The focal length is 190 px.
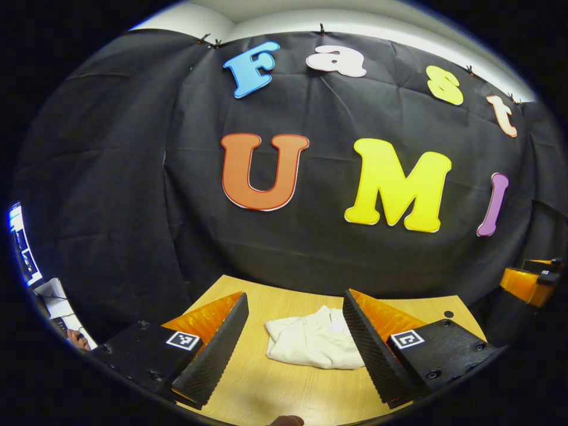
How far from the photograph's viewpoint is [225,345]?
78mm

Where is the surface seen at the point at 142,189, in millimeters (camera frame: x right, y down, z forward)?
(-529, -103, 554)

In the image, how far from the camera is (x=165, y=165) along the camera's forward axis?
0.634 meters

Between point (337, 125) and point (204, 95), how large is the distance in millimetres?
548

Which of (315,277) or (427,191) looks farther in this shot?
(315,277)

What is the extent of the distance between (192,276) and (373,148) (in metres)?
0.915

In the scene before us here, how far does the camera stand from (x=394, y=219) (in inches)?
20.28

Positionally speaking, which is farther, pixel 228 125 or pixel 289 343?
pixel 228 125

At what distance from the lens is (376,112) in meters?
0.482

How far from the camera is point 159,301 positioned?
616 millimetres

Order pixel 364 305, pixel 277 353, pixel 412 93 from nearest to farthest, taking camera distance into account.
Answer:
pixel 364 305, pixel 277 353, pixel 412 93

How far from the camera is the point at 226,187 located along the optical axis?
2.117 ft

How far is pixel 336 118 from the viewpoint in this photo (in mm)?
529

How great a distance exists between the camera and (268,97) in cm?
57.1

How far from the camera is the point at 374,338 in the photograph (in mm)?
66

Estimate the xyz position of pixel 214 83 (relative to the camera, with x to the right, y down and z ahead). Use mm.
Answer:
(-304, -608, 573)

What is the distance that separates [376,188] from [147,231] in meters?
0.828

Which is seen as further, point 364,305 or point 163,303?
point 163,303

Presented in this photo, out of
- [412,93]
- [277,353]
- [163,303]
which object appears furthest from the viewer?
[163,303]

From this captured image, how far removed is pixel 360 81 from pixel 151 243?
3.409 feet

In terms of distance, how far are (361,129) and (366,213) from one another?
30.2cm

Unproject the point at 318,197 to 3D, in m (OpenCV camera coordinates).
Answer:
(0.107, -0.056, 0.579)
